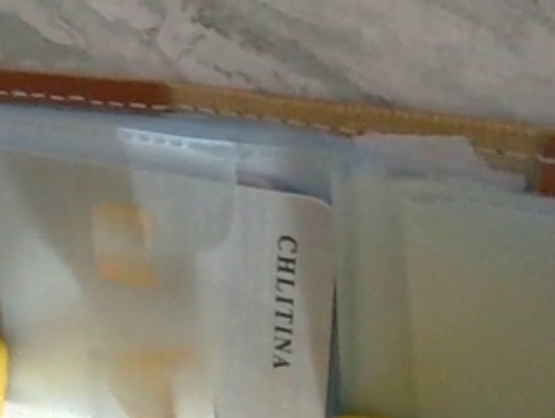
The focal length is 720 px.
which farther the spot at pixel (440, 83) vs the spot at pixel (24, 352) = the spot at pixel (24, 352)
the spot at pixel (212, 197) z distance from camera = 0.085 m
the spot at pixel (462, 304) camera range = 0.079 m
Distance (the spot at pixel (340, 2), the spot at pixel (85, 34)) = 0.035 m
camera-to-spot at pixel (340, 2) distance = 0.077 m
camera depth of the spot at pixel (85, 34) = 0.091 m
